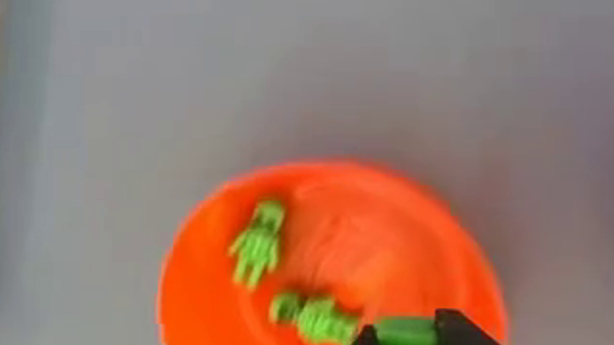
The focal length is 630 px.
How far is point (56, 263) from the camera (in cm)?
27.5
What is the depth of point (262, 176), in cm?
19.3
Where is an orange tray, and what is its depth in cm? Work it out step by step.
Location: (376, 245)
Edges: (162, 339), (459, 225)
Size in the image = √((459 - 162)² + (339 - 225)²) = 318 px
True size ≈ 10.9 cm
Depth = focal length · true size / size in the image = 630 · 10.9 / 318 = 21.6 cm
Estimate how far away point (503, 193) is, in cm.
21.6
